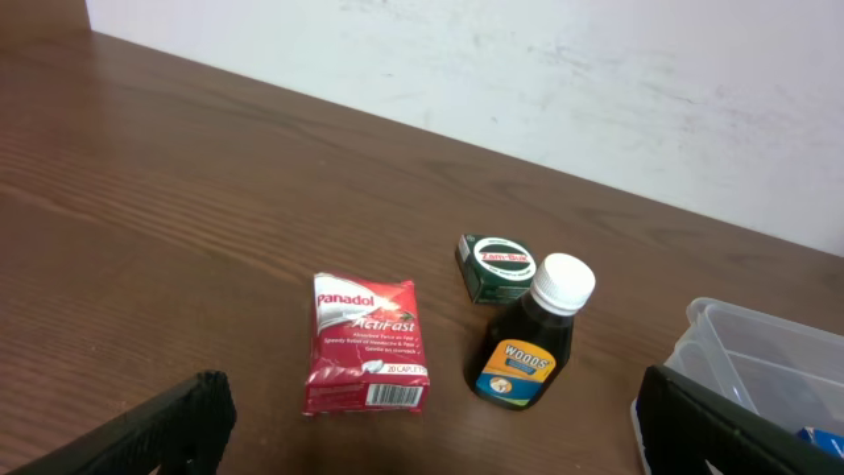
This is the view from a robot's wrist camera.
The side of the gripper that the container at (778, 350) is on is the right.
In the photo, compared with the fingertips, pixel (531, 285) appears higher.
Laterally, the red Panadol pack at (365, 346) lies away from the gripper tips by 3.4 cm left.
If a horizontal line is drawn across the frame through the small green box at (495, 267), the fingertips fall below it.
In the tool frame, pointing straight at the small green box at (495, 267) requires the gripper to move down.
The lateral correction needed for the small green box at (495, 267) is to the right.
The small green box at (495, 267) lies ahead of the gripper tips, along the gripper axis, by 23.9 cm.
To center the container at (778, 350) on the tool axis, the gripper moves 21.7 cm right and 10.4 cm down.
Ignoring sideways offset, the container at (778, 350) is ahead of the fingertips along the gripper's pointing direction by 13.3 cm.
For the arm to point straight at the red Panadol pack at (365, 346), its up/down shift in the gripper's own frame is 9.4 cm down.
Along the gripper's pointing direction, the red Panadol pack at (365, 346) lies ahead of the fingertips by 12.6 cm.
